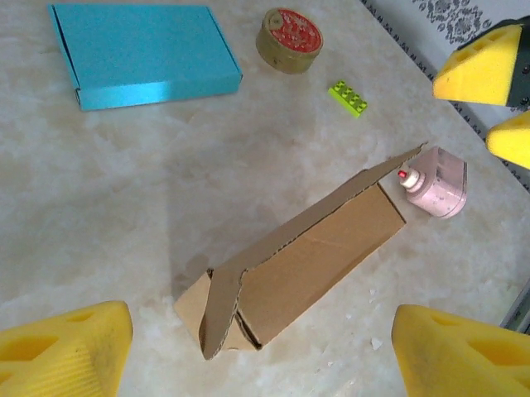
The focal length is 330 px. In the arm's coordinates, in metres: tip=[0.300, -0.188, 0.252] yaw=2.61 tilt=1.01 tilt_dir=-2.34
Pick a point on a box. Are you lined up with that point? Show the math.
Box: pixel (315, 257)
Where the gripper would land if it went straight down: (168, 360)
Error right in the image ≈ 0.066 m
Error up in the image ≈ 0.055 m
Image right, in the arm's axes = (cos(yaw), sin(yaw)) = (cos(2.61), sin(2.61)) = (-0.862, 0.507)
Image up, in the arm's axes = (-sin(yaw), cos(yaw)) = (-0.507, -0.862)
Move = error right · image right + error up · image up = 0.066 · (-0.862, 0.507) + 0.055 · (-0.507, -0.862) = (-0.085, -0.014) m
New position = tip + move = (0.300, -0.188) + (-0.085, -0.014) = (0.215, -0.202) m
Length of the move = √((-0.085)² + (-0.014)²) = 0.086 m
Lined up (within 0.02 m)? 0.086 ≥ 0.02, so no
